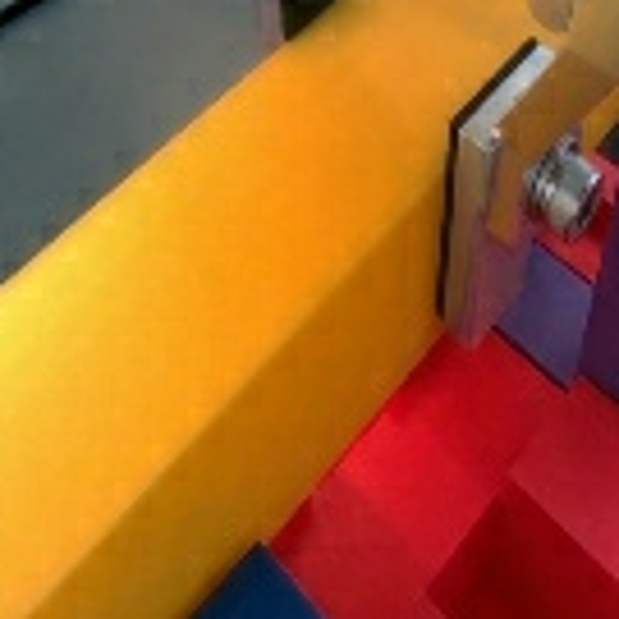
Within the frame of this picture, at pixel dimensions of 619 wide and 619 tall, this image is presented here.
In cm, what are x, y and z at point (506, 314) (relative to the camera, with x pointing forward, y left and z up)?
(22.3, -6.2, -0.1)

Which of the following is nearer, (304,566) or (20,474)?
(20,474)

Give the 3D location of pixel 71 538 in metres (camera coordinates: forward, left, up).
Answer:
(0.088, 0.029, -0.021)

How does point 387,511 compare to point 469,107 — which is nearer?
point 469,107

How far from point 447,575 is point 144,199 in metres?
0.119

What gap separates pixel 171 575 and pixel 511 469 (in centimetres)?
10.9

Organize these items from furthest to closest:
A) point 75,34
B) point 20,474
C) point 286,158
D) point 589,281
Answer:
point 75,34
point 589,281
point 286,158
point 20,474

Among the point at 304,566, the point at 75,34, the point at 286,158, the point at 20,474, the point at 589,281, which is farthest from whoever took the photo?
the point at 75,34

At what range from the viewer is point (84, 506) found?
0.090 metres

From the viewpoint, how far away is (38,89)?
0.385 meters

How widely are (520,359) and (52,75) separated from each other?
0.932 ft

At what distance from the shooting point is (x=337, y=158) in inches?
4.62

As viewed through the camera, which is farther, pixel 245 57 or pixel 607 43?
pixel 245 57

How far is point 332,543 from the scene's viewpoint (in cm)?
19.1

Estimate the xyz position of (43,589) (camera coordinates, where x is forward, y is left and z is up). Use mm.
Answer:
(85, 31, -25)

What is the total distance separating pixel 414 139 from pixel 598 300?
8.8cm

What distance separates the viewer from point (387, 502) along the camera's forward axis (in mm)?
195

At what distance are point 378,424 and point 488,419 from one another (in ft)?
0.106

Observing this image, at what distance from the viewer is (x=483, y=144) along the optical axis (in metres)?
0.105

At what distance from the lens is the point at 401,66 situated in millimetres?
128

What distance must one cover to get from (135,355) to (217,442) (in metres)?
0.015

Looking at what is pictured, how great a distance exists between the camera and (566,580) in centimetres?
18.3

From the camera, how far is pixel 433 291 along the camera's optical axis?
130mm
